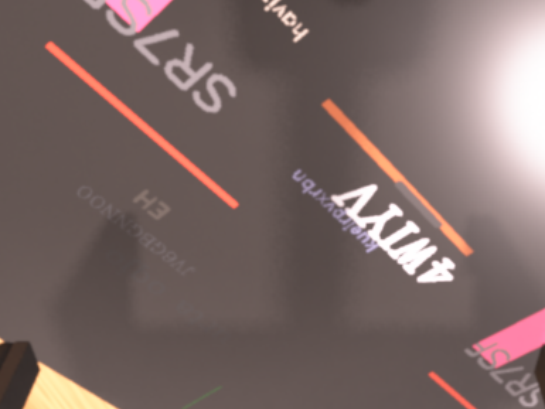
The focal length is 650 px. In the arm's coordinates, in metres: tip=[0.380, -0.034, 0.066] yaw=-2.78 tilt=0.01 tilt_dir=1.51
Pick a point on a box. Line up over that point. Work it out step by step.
Box: at (327, 156)
Spot straight below the gripper: (300, 139)
Error right in the picture ~ 0.007 m
Error up in the picture ~ -0.005 m
Picture right, in the arm's axes = (cos(yaw), sin(yaw)) = (cos(-2.78), sin(-2.78)) = (-0.935, -0.354)
Picture up, in the arm's axes = (-sin(yaw), cos(yaw)) = (0.354, -0.935)
Move = error right * picture right + error up * picture up = 0.007 * (-0.935, -0.354) + (-0.005) * (0.354, -0.935) = (-0.008, 0.002) m
Goal = tip + move = (0.380, -0.034) + (-0.008, 0.002) = (0.372, -0.032) m
Length of the move = sqrt((-0.008)**2 + 0.002**2) = 0.008 m
Lined up to begin with (within 0.02 m)? 0.008 < 0.02, so yes
